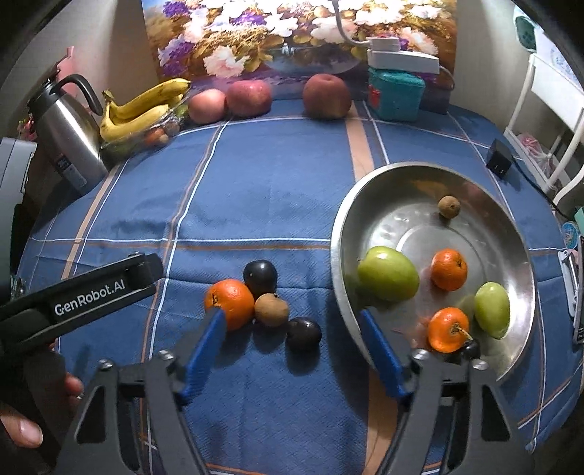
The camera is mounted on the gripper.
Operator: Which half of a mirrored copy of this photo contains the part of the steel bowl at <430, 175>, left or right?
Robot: left
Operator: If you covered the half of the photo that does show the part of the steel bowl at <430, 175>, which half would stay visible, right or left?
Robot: left
